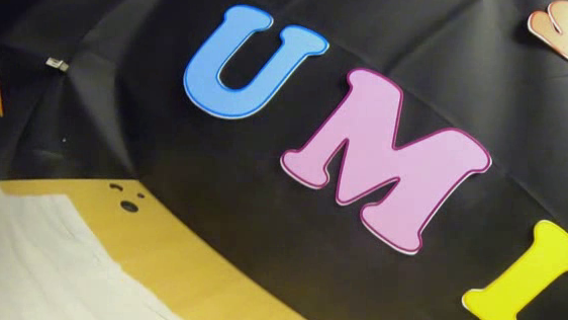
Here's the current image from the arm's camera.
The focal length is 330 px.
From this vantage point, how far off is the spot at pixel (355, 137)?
26.1 in

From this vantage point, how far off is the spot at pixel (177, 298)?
22.0 in

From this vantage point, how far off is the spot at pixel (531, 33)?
21.8 in

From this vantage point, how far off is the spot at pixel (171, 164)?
34.1 in

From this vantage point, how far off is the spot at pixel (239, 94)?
30.2 in

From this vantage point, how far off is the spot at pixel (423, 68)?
24.7 in

